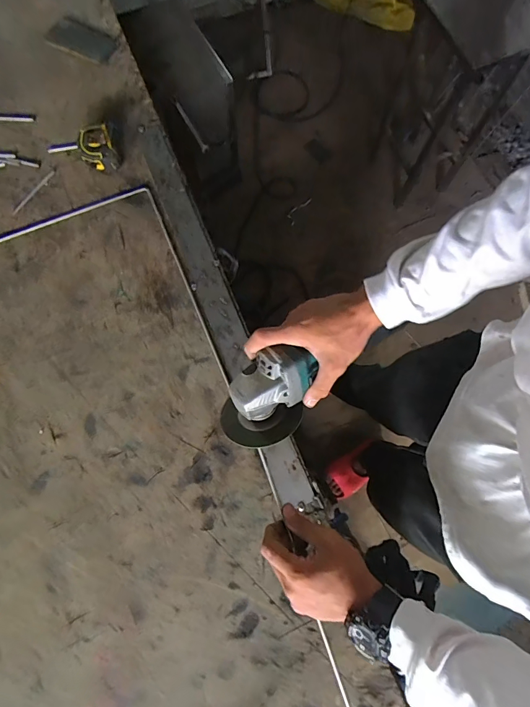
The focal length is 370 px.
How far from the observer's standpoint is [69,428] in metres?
0.565

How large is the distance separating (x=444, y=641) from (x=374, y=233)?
139.9cm

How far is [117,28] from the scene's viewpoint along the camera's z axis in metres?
0.750

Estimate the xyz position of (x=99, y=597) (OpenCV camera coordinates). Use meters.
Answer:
(-0.231, 0.340, 0.517)

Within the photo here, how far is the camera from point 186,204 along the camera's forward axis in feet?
2.138

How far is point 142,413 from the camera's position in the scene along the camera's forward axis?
56.9 centimetres

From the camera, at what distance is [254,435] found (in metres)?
0.446

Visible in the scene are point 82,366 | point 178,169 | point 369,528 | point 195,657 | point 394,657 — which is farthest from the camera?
point 369,528

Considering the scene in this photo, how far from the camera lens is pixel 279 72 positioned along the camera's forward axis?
1.620 metres

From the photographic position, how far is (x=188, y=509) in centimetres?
54.0

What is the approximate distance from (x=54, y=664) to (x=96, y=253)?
0.605 meters

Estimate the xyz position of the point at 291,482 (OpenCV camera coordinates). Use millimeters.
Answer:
(40, 193, 554)

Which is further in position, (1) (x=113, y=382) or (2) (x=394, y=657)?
(1) (x=113, y=382)

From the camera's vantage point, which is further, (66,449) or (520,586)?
(66,449)

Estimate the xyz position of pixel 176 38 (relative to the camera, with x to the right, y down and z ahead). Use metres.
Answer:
(-0.214, -0.762, 0.897)

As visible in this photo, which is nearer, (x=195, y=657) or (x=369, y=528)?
(x=195, y=657)

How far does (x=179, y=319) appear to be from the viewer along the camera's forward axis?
1.998 feet

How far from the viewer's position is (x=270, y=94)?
5.276 ft

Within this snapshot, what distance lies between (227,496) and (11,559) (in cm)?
31.5

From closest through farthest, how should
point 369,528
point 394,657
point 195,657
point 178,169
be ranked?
point 394,657
point 195,657
point 178,169
point 369,528

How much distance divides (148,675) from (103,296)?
55.3cm

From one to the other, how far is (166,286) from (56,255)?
200mm

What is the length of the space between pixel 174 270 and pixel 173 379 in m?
0.188
